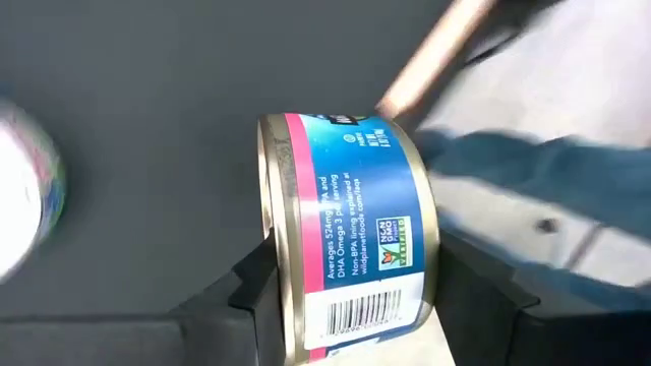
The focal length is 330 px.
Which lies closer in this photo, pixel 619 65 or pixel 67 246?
pixel 67 246

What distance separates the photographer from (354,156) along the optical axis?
3.42 inches

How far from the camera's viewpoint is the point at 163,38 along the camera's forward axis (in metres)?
0.175

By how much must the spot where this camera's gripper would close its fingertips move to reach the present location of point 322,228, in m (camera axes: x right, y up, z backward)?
(-0.011, 0.009, 0.032)

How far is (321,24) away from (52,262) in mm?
204

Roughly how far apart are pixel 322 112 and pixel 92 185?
0.138 metres

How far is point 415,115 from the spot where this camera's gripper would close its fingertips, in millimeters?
158

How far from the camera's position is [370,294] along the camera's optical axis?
0.083 meters

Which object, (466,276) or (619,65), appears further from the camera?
(619,65)

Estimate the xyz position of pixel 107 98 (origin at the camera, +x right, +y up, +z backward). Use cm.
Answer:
(-11.5, 4.6, -17.0)

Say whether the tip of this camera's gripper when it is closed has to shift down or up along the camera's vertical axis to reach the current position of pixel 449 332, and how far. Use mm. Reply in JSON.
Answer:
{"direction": "down", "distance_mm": 19}

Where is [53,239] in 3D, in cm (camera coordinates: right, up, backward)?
(-14.6, -2.8, -17.3)

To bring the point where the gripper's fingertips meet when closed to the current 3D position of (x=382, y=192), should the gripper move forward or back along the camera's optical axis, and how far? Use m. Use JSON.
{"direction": "back", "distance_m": 0.025}

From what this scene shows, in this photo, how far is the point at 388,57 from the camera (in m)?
0.224

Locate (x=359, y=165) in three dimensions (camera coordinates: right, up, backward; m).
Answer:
(0.008, 0.005, -0.086)

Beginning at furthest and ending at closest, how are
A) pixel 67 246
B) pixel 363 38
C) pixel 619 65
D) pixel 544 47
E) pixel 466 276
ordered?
pixel 619 65 > pixel 544 47 > pixel 363 38 > pixel 67 246 > pixel 466 276

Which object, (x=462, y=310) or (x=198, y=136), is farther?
(x=198, y=136)

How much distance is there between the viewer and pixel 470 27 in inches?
9.57

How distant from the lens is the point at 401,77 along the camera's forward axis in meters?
0.230

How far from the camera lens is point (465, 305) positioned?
76 millimetres

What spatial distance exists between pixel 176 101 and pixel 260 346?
159mm

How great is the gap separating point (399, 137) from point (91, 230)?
0.175 metres

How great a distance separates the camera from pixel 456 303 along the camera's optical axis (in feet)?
0.263

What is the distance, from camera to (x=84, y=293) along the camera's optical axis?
0.597 ft

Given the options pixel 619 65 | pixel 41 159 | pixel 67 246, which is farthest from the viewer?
pixel 619 65

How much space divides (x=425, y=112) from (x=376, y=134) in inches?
6.47

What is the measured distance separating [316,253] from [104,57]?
16.5 centimetres
